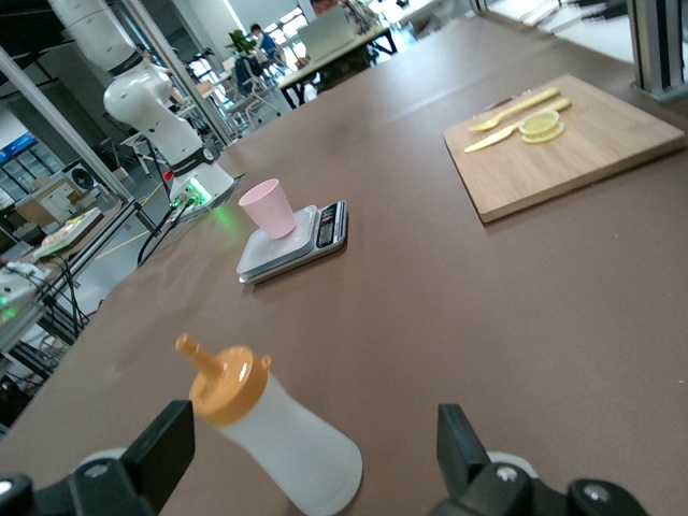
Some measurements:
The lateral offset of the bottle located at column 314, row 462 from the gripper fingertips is 1.3 centimeters left.
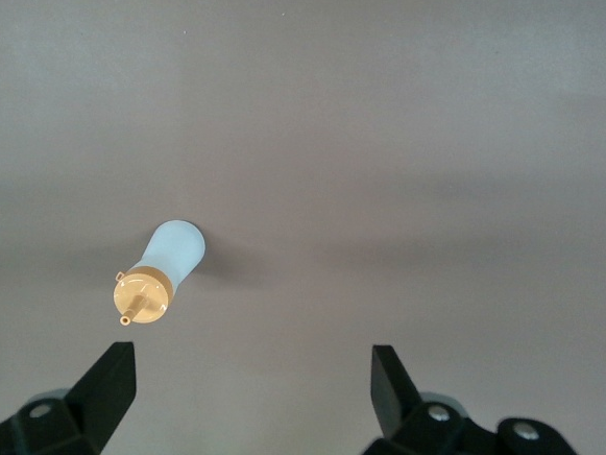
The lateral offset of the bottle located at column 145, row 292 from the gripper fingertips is 11.8 centimeters left.
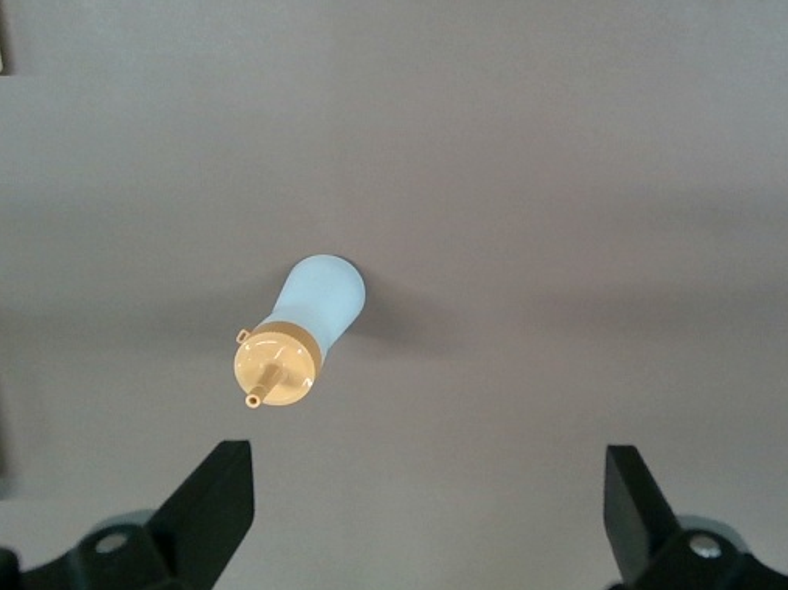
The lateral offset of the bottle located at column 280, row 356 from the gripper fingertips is 11.0 centimeters left.
